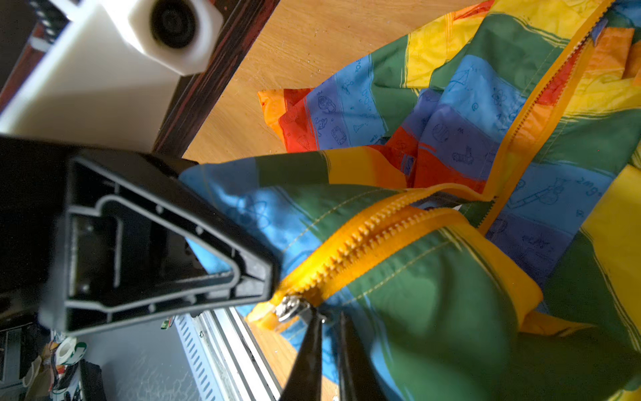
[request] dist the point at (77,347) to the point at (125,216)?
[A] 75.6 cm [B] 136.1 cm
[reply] A
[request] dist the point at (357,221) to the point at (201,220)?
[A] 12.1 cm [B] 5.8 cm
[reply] B
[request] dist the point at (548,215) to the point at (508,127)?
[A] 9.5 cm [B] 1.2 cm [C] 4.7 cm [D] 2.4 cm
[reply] A
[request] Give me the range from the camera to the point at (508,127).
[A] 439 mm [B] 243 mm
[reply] B
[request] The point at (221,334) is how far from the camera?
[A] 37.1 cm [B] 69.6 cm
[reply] A
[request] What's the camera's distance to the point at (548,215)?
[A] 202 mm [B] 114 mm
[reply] A
